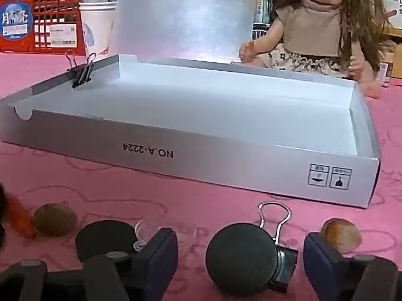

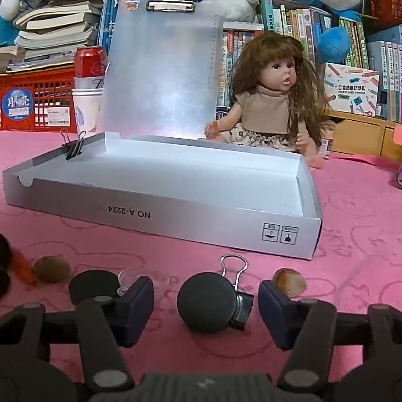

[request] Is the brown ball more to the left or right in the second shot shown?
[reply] left
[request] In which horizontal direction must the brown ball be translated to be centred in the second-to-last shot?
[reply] right
